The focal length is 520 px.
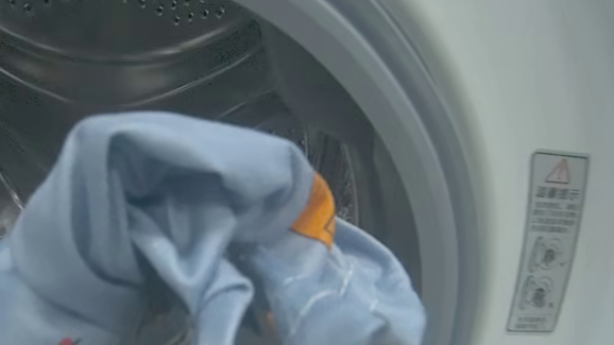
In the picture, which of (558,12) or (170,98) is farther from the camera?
(170,98)

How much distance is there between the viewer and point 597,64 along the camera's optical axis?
0.213 m

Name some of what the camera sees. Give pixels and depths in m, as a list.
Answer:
- washing machine (597, 45): 0.209 m

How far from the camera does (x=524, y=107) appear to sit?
0.213 m

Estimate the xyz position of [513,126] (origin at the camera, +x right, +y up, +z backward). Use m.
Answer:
(0.075, 0.017, -0.214)

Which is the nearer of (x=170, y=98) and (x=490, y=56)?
(x=490, y=56)

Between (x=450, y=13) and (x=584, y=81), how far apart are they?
0.202 ft

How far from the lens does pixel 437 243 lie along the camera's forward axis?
21.5 centimetres

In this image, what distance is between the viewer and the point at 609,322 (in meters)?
0.250

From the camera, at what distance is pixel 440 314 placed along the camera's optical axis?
8.91 inches

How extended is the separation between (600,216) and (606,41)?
0.072 metres

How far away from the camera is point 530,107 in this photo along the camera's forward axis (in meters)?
0.214

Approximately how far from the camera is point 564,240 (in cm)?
23.8

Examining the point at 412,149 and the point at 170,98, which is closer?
the point at 412,149

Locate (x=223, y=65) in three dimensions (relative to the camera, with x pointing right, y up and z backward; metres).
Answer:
(-0.081, 0.102, -0.504)

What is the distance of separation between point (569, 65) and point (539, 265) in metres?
0.082

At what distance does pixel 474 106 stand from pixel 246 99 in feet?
1.113

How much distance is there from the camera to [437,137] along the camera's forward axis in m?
0.202
